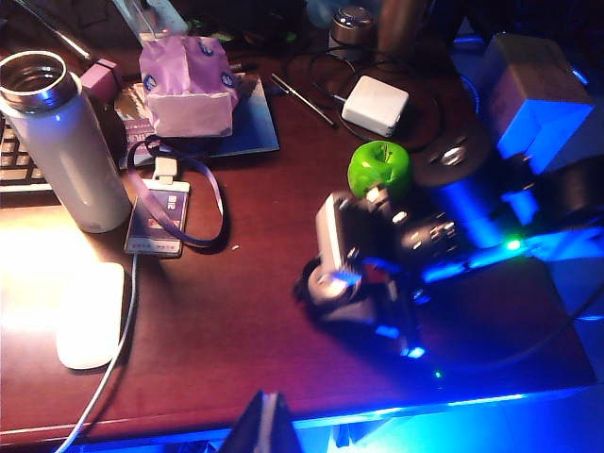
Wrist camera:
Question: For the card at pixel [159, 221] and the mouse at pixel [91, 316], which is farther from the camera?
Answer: The card, it's more distant.

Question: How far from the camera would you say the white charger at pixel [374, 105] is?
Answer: 622 mm or so.

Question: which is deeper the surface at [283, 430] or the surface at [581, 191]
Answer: The surface at [581, 191] is more distant.

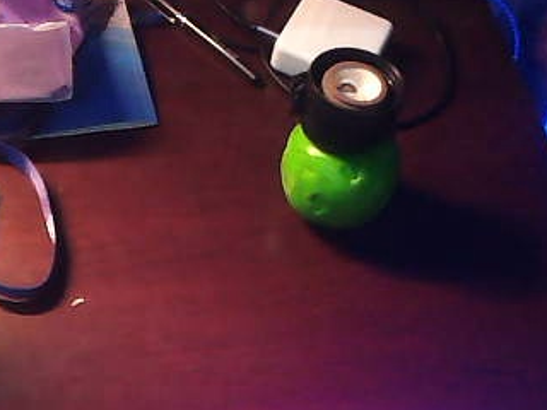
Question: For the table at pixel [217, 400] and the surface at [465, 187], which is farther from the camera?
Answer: The surface at [465, 187], it's more distant.

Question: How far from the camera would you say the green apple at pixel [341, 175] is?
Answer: 509 mm or so.

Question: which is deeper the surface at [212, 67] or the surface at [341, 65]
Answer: The surface at [212, 67] is more distant.

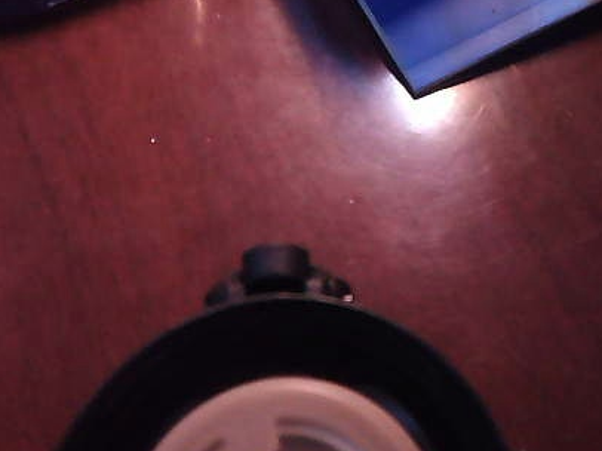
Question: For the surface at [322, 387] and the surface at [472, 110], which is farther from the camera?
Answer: The surface at [472, 110], it's more distant.

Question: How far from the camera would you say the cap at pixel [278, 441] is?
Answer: 89 mm or so.

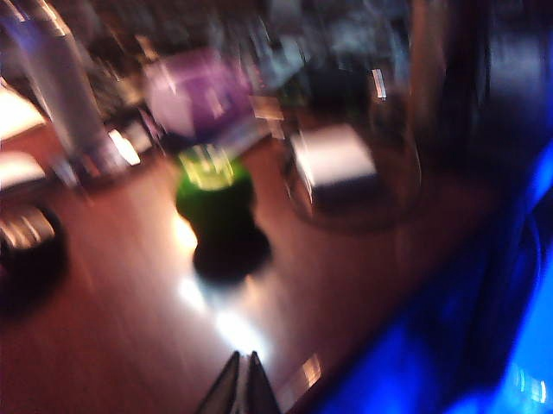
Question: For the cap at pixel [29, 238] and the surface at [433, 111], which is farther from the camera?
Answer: The surface at [433, 111], it's more distant.

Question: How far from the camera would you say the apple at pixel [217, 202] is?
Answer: 362 mm or so.

